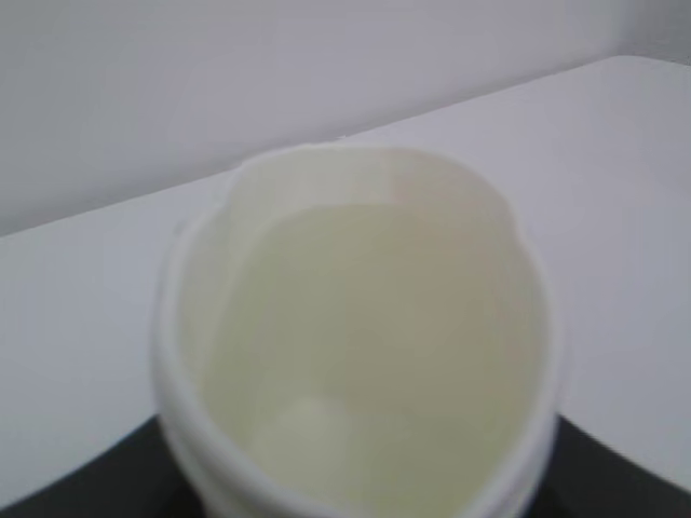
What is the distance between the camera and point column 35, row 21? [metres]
~0.269 m
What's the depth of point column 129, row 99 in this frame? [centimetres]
~32.0 cm
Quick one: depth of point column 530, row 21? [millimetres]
~511 mm
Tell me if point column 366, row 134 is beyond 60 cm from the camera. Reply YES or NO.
NO
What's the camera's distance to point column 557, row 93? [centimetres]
~52.5 cm
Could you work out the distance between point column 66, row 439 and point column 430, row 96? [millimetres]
~399 mm
